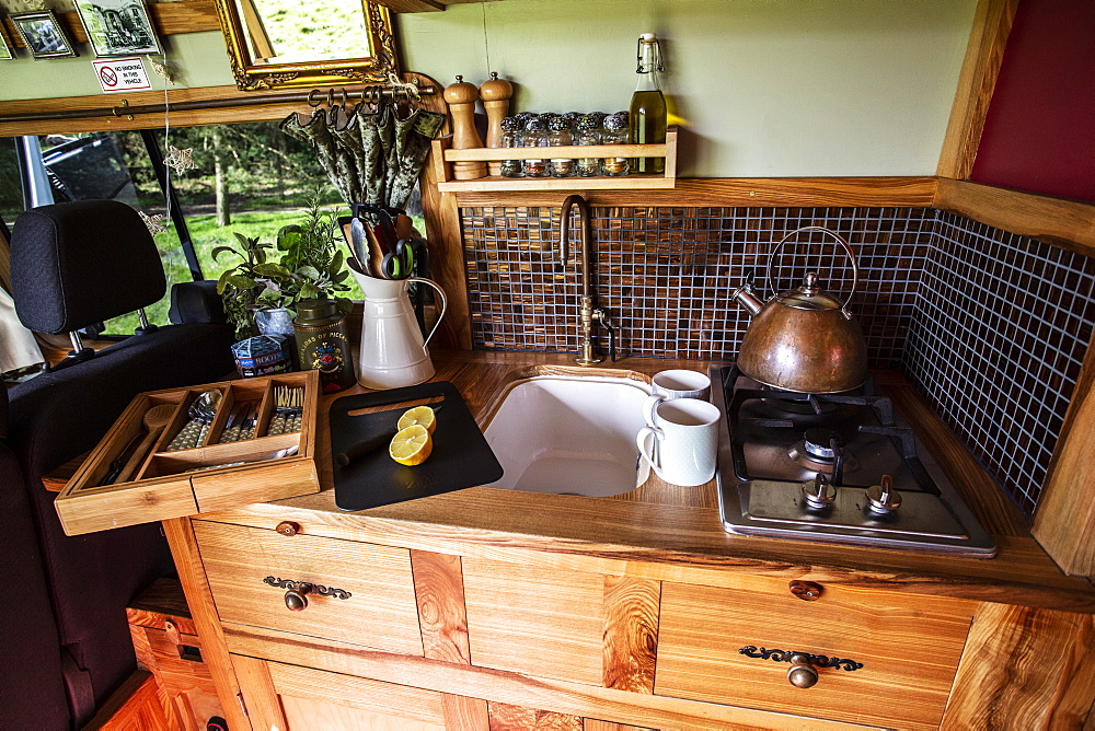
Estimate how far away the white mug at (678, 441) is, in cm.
104.8
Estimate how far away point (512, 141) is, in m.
1.377
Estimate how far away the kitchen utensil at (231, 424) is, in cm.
125.5
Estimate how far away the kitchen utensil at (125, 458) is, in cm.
115.3
